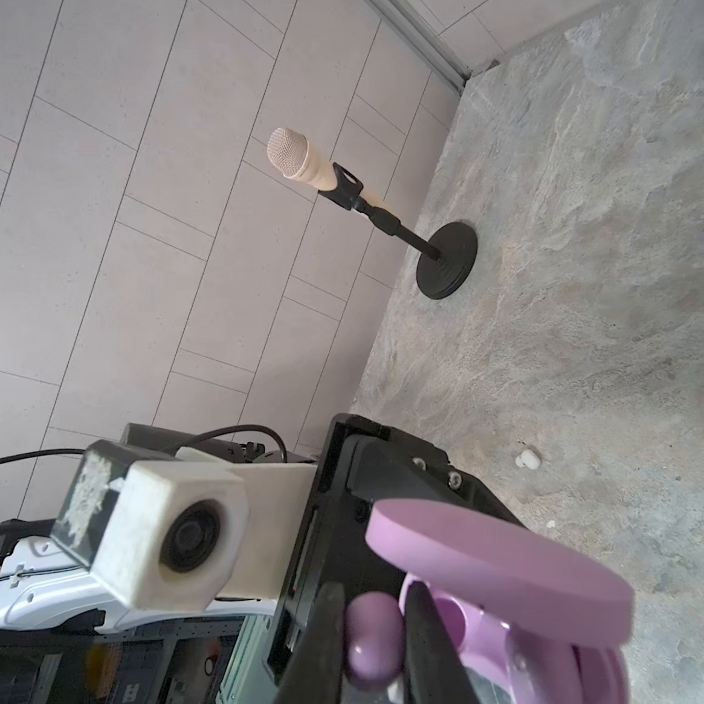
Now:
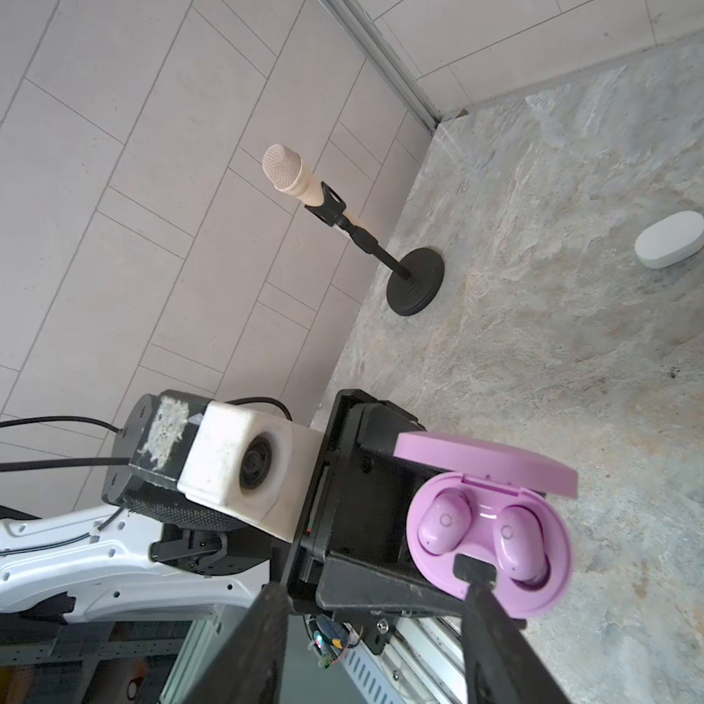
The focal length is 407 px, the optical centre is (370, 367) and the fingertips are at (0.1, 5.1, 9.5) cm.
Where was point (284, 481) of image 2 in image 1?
[238, 552]
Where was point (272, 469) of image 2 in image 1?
[220, 540]
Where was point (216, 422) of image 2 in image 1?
[135, 492]
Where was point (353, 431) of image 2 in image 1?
[344, 470]
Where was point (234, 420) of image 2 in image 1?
[153, 492]
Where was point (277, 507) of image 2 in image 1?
[235, 580]
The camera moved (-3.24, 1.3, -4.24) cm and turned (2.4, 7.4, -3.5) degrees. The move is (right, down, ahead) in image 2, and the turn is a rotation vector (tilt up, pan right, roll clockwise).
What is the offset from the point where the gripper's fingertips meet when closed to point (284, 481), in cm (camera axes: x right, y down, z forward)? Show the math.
In image 1: (238, 552)
Lens distortion: small
Corrected for the turn = (238, 552) rotated by (-2.4, -7.4, 3.5) degrees = (161, 573)
Disparity in x = 161 − 284 = -123 px
Pixels from centre = 161 − 370 = -209 px
Depth = (focal length × move right − pixels from centre × move ahead) / disparity = (407 × (-3.24) − (-209) × (-4.24)) / (-123) = (-1318.68 − 886.16) / (-123) = -2204.84 / (-123) = 17.9 cm
Right of the camera ≈ -3.8 cm
Down from the camera ≈ 4.7 cm
From the fingertips = (right, down, depth) − fingertips = (-3.8, 4.7, 17.9) − (0.1, 5.1, 9.5) = (-3.9, -0.4, 8.4) cm
Is that point where the fingertips would close? no
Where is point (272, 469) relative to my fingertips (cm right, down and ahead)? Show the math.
In image 1: (220, 540)
Lens distortion: small
Corrected for the turn = (220, 540) rotated by (-2.4, -7.4, 3.5) degrees = (141, 560)
Disparity in x = 141 − 272 = -131 px
Pixels from centre = 141 − 370 = -229 px
Depth = (focal length × move right − pixels from centre × move ahead) / disparity = (407 × (-3.24) − (-229) × (-4.24)) / (-131) = (-1318.68 − 970.96) / (-131) = -2289.64 / (-131) = 17.5 cm
Right of the camera ≈ -4.2 cm
Down from the camera ≈ 4.1 cm
From the fingertips = (right, down, depth) − fingertips = (-4.2, 4.1, 17.5) − (0.1, 5.1, 9.5) = (-4.3, -1.0, 8.0) cm
Is that point where the fingertips would close? no
